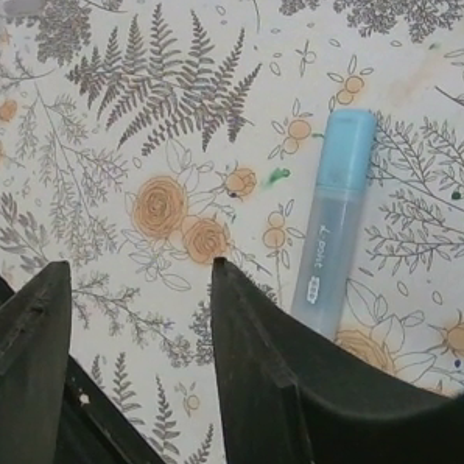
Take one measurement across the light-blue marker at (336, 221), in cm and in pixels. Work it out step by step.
Real span ≈ 2.3 cm
Edge pixels: (310, 217), (359, 226)
Apparent span = √((359 - 310)² + (226 - 217)²) = 50 px
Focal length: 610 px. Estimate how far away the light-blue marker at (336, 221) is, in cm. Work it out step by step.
Depth = focal length × real span / apparent span = 610 × 2.3 / 50 = 28.1 cm
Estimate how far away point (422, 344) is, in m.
0.277
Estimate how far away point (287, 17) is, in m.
0.352
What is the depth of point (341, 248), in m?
0.294
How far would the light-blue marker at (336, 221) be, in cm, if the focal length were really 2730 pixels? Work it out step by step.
Depth = focal length × real span / apparent span = 2730 × 2.3 / 50 = 125.6 cm
